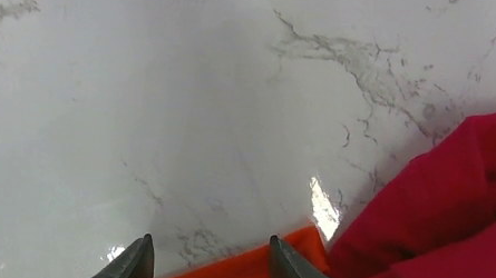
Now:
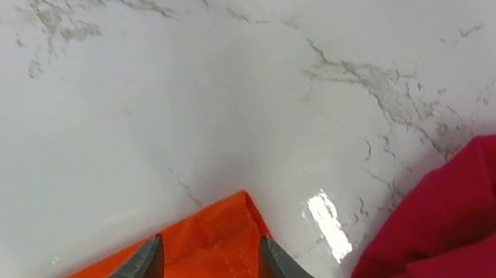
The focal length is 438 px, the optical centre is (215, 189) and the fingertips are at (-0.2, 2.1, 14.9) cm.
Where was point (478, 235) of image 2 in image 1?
[471, 228]
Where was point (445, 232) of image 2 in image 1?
[432, 227]
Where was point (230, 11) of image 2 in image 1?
out of view
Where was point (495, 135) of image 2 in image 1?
[490, 114]
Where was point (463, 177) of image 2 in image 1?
[452, 164]
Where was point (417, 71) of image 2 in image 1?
[400, 45]
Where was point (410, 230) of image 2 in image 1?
[394, 225]
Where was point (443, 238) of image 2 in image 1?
[430, 233]
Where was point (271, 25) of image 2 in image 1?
out of view
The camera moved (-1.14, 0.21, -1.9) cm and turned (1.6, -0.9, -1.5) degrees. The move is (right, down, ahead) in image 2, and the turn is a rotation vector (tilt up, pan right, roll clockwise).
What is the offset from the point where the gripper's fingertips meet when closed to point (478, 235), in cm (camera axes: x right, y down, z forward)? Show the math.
Match in image 1: (471, 228)
Lens distortion: small
Without the rotation = (471, 228) rotated by (-1.6, 0.9, 1.5) degrees = (480, 248)
Shift in y = 248 - 235 = 13 px
Pixels from centre = 248 - 189 = 59 px
Depth = (focal length × move down - pixels from centre × move ahead) / shift = (438 × 0.21 - 59 × (-1.9)) / 13 = (91.98 - (-112.1)) / 13 = 204.08 / 13 = 15.7 cm
Right of the camera ≈ 9.6 cm
Down from the camera ≈ 1.7 cm
Offset = (right, down, depth) - fingertips = (9.6, 1.7, 15.7) - (-0.2, 2.1, 14.9) = (9.8, -0.4, 0.8) cm
Between the fingers? no
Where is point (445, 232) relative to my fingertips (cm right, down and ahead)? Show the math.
Match in image 1: (432, 227)
Lens distortion: small, but the shift is too small to rely on once the turn is undone
Depth by eye ≈ 15.0 cm
Right of the camera = (x - centre x) × depth / focal length = (445 - 215) × 15.0 / 438 = 7.9 cm
Down from the camera = (y - centre y) × depth / focal length = (232 - 189) × 15.0 / 438 = 1.5 cm
Offset = (right, down, depth) - fingertips = (7.9, 1.5, 15.0) - (-0.2, 2.1, 14.9) = (8.1, -0.6, 0.1) cm
Between the fingers? no
